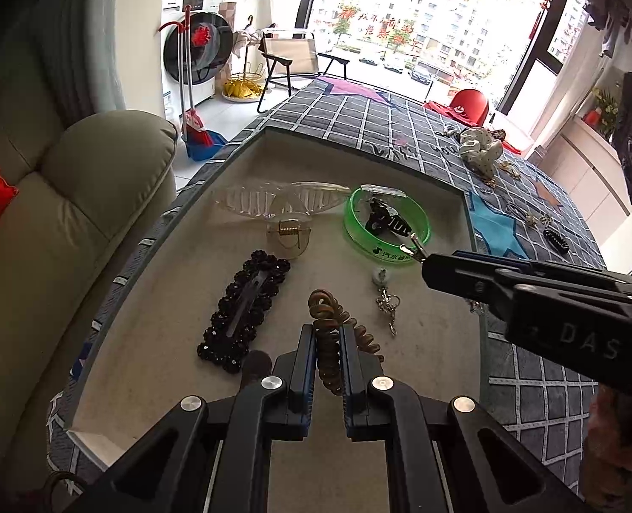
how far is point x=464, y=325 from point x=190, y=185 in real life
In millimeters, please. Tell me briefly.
distance from point x=190, y=185 to point x=464, y=325 is roughly 263 millimeters

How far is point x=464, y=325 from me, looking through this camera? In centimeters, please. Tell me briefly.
From the viewpoint of this photo, point x=464, y=325 is 16.1 centimeters away.

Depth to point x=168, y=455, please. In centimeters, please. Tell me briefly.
Point x=168, y=455 sits 4.8 centimeters from the camera.

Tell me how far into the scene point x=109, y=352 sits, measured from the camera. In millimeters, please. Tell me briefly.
The z-distance from the camera to point x=109, y=352 is 103 millimeters.

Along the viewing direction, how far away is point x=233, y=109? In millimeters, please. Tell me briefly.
Looking through the camera, point x=233, y=109 is about 1524 millimeters away.

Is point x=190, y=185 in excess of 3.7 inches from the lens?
Yes

